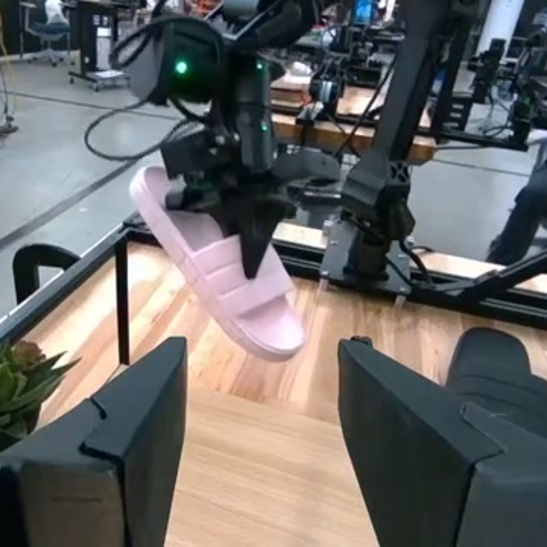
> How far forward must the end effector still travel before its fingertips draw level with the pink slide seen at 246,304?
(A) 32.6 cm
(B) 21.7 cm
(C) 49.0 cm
A
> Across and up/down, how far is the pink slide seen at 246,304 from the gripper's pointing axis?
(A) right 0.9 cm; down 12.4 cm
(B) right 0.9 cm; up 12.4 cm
A
